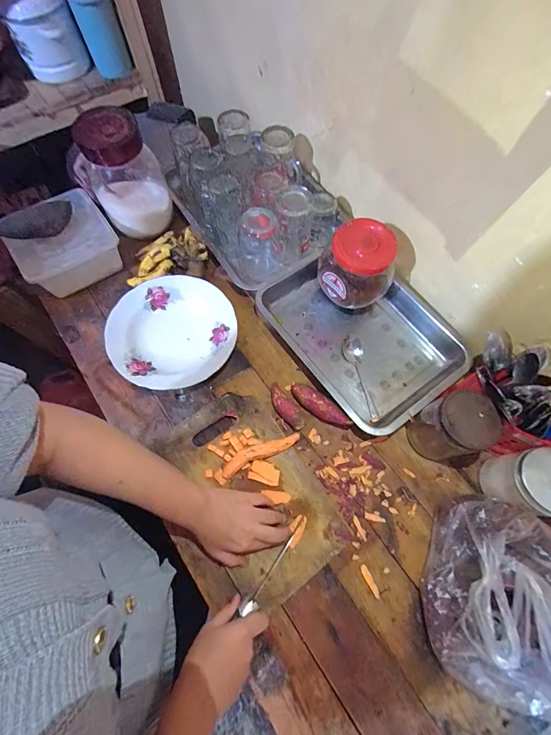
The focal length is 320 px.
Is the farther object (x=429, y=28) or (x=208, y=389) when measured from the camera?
(x=208, y=389)

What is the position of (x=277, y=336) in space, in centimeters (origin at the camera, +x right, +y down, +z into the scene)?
(0.5, -6.0, 61.3)

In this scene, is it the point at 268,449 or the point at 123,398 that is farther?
the point at 123,398

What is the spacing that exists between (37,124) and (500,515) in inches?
54.07

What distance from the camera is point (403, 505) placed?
1.684 feet

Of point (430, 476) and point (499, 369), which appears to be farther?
point (430, 476)

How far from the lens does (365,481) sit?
524 mm

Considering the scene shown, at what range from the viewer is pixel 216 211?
0.610 metres

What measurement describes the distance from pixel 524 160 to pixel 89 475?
594mm

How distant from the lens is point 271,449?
503 mm

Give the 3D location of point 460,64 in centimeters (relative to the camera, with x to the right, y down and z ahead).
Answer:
(21.7, -35.5, 38.0)

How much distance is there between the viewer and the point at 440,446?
0.532 meters

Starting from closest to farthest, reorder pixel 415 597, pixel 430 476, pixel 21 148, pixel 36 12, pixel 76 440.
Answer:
pixel 76 440 → pixel 415 597 → pixel 430 476 → pixel 36 12 → pixel 21 148

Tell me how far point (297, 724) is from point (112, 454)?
42.3 centimetres

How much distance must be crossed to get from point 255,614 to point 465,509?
0.315 metres

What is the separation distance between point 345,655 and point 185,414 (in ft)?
1.365

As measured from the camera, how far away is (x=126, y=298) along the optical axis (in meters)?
0.587

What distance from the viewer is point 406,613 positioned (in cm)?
46.0

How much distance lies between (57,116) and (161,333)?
2.653 feet

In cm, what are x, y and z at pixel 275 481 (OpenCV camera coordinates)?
(0.0, 17.7, 50.6)

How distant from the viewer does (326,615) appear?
0.462 m

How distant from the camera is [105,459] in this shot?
0.332m

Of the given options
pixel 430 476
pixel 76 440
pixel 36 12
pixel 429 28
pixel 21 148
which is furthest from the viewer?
pixel 21 148
